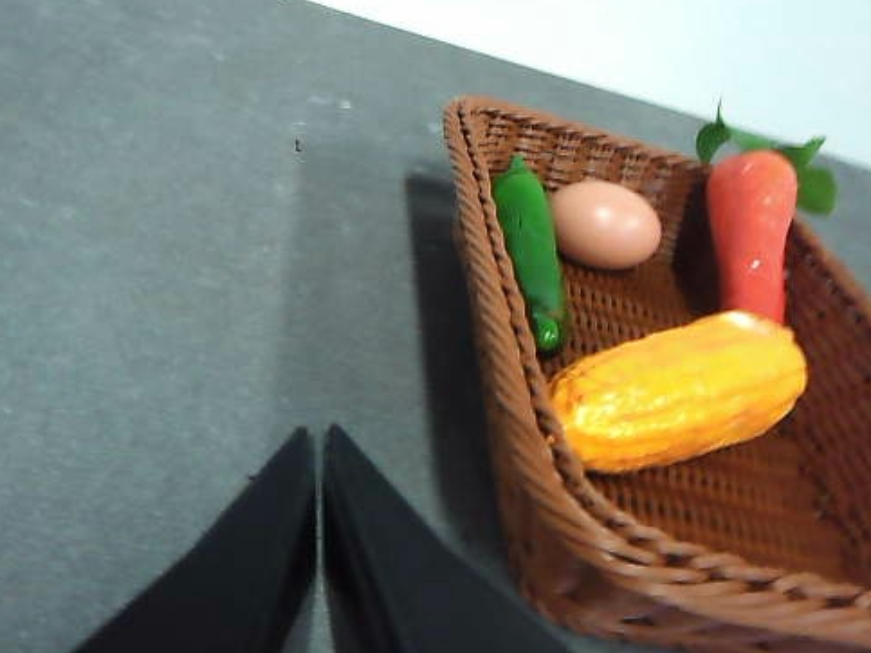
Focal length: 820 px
Q1. Which side edge of the image does the peach-coloured egg at x=605, y=226 manage to be nearer to than the carrot, left or right?
A1. Left.

Q2. With a horizontal ruler's zero at the left edge of the photo, which has the smaller reading, the green pod or the carrot?
A2. The green pod.

